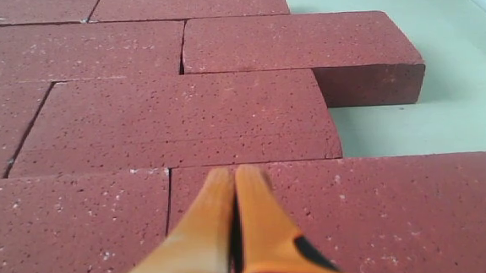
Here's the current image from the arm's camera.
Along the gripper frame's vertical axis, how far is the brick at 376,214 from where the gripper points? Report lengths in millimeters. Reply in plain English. The up/down offset of the brick at 376,214 from the tool axis, in the gripper's frame, is 91 mm down.
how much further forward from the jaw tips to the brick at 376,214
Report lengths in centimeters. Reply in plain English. The remaining forward travel before the fingers are even with the brick at 376,214 is 11.1 cm.
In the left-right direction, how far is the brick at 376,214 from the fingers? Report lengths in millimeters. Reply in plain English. The horizontal offset in the image from the tool tip to the brick at 376,214 is 86 mm to the right.
